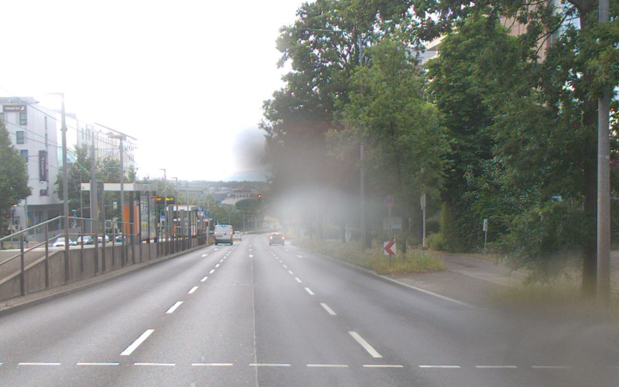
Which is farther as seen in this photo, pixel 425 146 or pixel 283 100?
pixel 283 100

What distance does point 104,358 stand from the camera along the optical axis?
10722mm

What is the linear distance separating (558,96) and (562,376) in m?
8.69

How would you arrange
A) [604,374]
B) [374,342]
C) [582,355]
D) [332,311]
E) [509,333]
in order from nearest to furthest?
[604,374] → [582,355] → [374,342] → [509,333] → [332,311]

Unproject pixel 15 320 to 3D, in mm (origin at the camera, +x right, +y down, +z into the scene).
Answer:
(-5266, 2174, 15155)

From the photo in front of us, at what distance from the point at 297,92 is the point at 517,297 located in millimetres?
26706

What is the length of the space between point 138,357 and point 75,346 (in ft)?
5.03

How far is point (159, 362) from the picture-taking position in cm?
1042

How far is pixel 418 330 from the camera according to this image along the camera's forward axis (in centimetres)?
1462

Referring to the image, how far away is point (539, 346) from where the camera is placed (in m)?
12.6

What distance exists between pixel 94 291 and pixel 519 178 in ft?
39.5

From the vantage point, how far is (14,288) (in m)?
18.7

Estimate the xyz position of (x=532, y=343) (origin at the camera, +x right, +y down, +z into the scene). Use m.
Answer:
(3.31, 2.12, 12.90)

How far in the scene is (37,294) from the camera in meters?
20.0

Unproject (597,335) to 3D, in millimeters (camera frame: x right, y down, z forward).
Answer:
(4233, 1990, 12815)

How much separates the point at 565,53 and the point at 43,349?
11531 millimetres

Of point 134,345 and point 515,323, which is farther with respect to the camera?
point 515,323

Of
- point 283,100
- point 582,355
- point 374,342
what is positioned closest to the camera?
point 582,355

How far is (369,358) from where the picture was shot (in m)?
11.0

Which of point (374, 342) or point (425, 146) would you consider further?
point (425, 146)

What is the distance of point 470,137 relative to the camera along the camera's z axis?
162 feet

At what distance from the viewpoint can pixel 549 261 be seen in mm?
16547

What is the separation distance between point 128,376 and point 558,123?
11.5m
